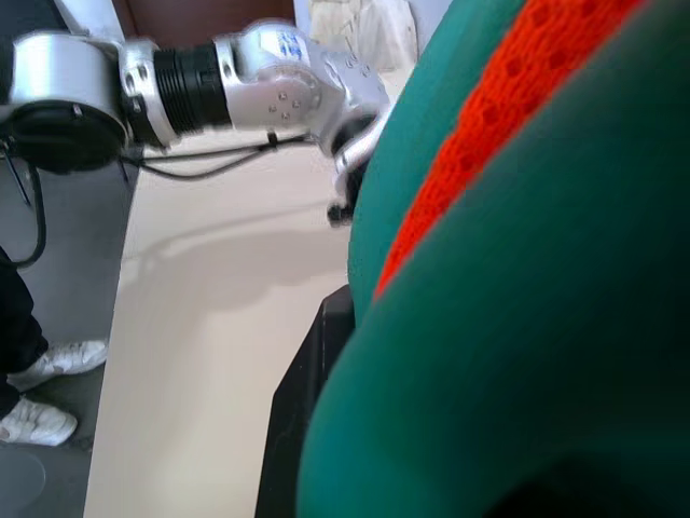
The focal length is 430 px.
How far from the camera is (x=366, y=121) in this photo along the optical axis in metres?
0.296

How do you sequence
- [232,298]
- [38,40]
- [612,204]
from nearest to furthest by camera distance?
[612,204], [38,40], [232,298]

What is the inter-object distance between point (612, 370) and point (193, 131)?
0.280 metres

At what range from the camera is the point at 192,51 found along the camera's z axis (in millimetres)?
264

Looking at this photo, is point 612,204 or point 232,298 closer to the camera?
point 612,204

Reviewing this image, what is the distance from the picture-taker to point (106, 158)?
10.33 inches

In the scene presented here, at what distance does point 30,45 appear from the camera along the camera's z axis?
23.9 centimetres

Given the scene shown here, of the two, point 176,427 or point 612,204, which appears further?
point 176,427

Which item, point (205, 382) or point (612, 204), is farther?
point (205, 382)

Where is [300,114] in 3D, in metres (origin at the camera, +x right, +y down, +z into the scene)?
(-0.026, -0.096, 0.285)

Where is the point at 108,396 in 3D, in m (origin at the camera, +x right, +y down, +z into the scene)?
(-0.150, 0.090, 0.274)

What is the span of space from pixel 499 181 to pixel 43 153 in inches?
10.92

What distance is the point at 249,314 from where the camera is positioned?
32.4cm

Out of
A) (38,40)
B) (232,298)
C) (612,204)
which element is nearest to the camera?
(612,204)

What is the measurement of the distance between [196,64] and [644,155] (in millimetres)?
267

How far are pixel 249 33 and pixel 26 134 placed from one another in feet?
0.466

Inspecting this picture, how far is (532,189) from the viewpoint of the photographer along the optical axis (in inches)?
2.01

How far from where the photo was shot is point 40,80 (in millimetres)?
231

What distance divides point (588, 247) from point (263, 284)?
309mm

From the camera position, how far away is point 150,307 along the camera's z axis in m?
0.336

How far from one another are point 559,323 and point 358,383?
0.092ft

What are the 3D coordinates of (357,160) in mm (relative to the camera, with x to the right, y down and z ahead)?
(13, -67, 291)

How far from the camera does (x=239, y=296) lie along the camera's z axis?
1.112 ft
